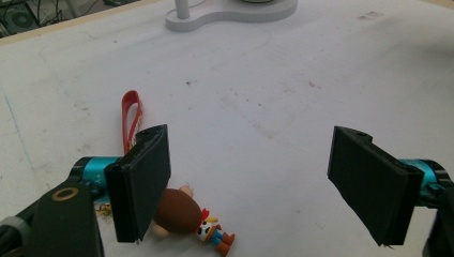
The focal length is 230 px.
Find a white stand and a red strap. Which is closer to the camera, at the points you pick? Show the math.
White stand: pixel (184, 18), depth: about 36.3 cm
Red strap: pixel (131, 99), depth: about 24.0 cm
Compare the depths: 24.0 < 36.3
Answer: red strap
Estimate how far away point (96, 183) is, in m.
0.076
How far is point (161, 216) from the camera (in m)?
0.150
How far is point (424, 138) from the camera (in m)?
0.221
